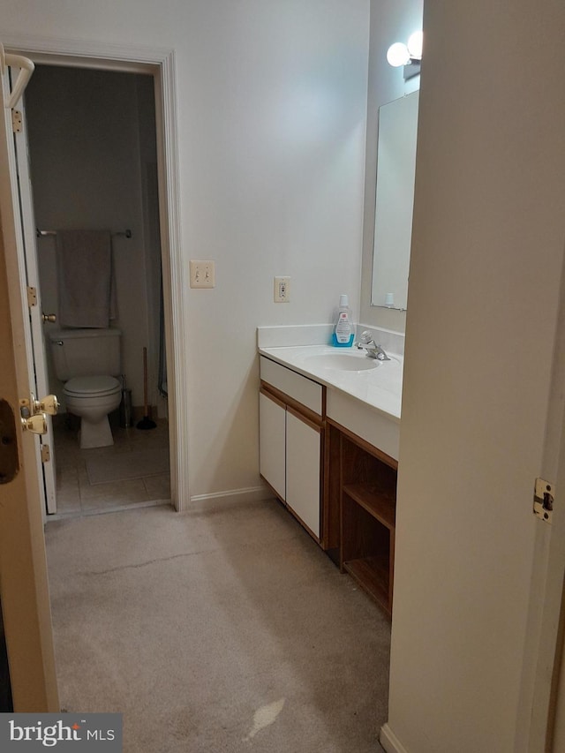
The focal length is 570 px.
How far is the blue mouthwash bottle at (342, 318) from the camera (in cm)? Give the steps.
Opposite edges: (342, 294), (342, 348)
Physical size ≈ 26.1 cm
Size in pixels = 348 − 294 = 54 px
Distance from the camera = focal length × physical size / size in pixels = 570 × 26.1 / 54 = 275.5 cm
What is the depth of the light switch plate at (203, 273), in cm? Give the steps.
Opposite edges: (201, 260), (201, 289)
Physical size ≈ 13.1 cm
Size in pixels = 289 − 260 = 29 px
Distance from the camera = focal length × physical size / size in pixels = 570 × 13.1 / 29 = 257.5 cm
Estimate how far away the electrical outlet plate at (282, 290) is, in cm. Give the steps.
Opposite edges: (281, 277), (281, 303)
Physical size ≈ 12.8 cm
Size in pixels = 303 − 277 = 26 px
Distance from the camera = focal length × physical size / size in pixels = 570 × 12.8 / 26 = 280.6 cm
